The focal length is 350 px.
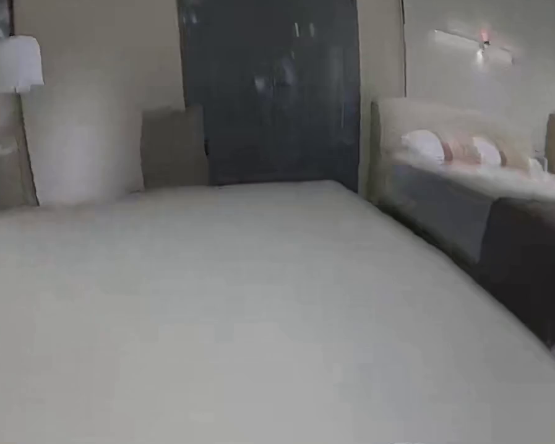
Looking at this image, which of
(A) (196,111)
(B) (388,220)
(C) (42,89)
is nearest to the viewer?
(B) (388,220)

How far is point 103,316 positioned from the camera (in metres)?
0.486

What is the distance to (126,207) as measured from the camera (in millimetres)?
1124

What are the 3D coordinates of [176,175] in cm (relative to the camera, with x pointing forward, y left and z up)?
(191.0, 55.7, 26.9)

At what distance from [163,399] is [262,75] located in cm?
275.1

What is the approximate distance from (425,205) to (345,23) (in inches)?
64.93

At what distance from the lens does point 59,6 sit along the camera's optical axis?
216.2cm

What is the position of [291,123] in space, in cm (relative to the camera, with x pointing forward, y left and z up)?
(287.9, -12.8, 81.8)

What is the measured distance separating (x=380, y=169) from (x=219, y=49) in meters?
1.610

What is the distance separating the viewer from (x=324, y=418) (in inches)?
12.86

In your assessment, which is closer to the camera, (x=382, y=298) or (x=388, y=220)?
(x=382, y=298)

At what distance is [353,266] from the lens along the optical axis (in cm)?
69.0

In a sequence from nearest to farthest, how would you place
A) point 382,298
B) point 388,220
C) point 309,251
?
point 382,298
point 309,251
point 388,220

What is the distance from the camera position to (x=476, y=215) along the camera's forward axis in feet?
5.753

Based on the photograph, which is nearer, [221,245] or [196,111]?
[221,245]

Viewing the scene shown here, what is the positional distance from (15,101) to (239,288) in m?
2.781

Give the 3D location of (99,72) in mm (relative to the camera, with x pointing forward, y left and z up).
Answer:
(2397, 1319, 1241)

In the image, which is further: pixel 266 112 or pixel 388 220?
pixel 266 112

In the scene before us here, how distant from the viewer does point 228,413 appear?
326mm

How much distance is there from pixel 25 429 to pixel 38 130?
2.840 m

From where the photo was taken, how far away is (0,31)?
6.400 feet

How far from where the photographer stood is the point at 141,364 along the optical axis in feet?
1.276

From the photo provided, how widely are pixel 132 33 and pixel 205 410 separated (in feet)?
9.368
